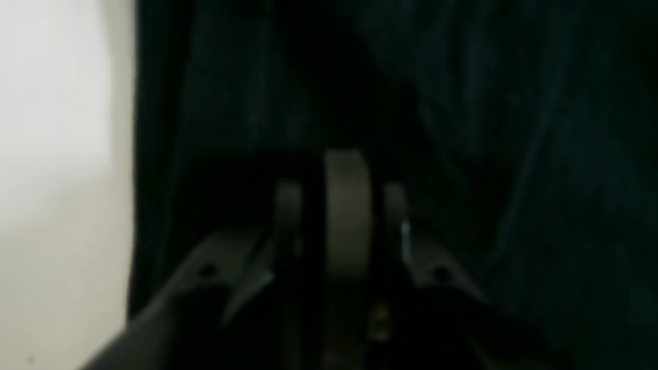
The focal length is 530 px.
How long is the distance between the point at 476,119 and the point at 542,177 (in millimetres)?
22

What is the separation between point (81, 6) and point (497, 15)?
0.10 m

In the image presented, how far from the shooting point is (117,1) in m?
0.13

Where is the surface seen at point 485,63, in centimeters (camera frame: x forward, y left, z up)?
(13.6, -3.9, 3.0)

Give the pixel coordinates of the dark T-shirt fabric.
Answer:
(572, 114)

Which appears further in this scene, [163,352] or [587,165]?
[587,165]

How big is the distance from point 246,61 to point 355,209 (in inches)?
1.84

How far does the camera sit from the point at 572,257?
13.3 centimetres

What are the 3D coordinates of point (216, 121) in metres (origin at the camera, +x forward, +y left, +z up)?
(0.120, 0.025, 0.014)

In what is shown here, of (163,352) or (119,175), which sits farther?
(119,175)

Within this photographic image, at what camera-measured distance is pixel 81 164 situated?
0.411 feet

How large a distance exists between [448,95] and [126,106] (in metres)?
0.08

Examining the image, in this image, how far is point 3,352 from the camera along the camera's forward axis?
121 millimetres

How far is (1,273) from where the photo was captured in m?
0.12

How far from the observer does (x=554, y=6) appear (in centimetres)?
14.4

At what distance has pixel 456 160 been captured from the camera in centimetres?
12.9

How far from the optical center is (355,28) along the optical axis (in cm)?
12.4
